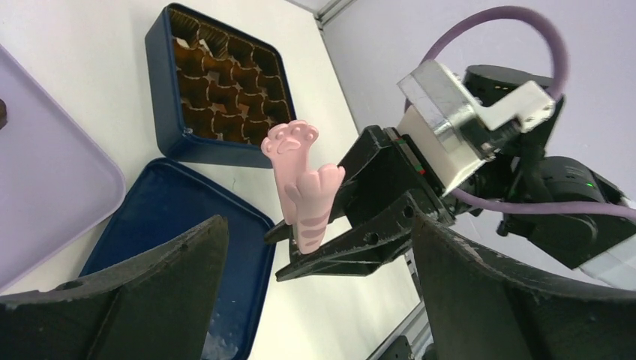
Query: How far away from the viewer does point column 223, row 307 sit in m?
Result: around 0.357 m
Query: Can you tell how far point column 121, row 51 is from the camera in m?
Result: around 0.375 m
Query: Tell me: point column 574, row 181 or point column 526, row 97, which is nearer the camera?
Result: point column 526, row 97
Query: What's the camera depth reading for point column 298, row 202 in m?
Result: around 0.173 m
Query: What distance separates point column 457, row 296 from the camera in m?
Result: around 0.098 m
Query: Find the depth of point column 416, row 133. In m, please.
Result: around 0.215 m
